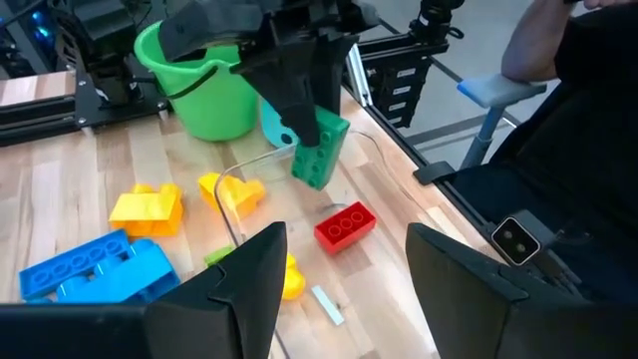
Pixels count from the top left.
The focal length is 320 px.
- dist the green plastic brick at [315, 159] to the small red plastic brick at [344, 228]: 12.5 cm
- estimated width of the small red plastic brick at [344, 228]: 3.6 cm
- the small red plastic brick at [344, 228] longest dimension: 6.8 cm
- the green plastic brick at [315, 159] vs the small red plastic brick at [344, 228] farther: the small red plastic brick
